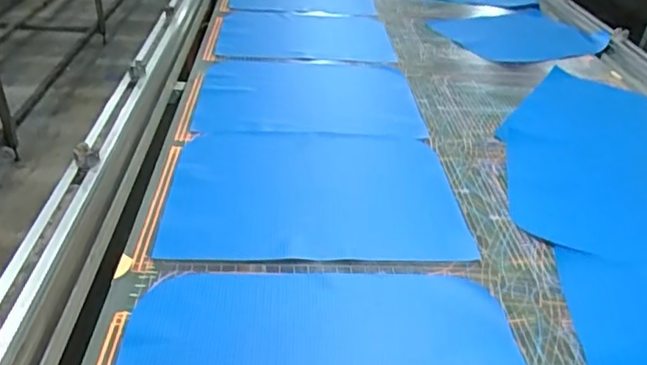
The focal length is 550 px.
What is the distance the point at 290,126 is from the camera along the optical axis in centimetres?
105.0

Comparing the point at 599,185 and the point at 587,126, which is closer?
the point at 599,185

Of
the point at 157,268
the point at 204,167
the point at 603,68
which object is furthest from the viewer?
the point at 603,68

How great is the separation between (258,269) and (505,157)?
510 millimetres

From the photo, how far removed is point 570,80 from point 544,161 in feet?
1.020

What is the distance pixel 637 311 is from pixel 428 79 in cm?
69.0

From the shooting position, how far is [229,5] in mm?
1824

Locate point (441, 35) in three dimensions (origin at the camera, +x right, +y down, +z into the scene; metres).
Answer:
(0.332, -0.413, 1.555)

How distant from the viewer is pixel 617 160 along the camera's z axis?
1.006 meters

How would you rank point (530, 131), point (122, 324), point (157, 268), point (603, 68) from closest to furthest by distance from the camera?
point (122, 324), point (157, 268), point (530, 131), point (603, 68)

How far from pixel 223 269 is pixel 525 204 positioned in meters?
0.551

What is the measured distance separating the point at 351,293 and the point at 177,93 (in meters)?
0.795

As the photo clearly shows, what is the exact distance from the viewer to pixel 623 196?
96.0 cm

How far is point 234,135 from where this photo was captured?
3.377ft

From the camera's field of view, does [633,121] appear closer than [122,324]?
No

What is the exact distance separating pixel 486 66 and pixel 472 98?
193 mm

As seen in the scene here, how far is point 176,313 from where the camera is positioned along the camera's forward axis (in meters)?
0.667

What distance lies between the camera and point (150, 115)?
122.2cm

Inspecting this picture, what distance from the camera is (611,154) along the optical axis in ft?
3.348

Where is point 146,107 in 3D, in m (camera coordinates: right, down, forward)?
(-0.408, -0.174, 1.276)

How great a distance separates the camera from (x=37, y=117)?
7.812 feet

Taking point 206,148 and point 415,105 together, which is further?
point 415,105

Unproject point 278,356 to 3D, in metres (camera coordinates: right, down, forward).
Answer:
(-0.052, 0.200, 0.634)
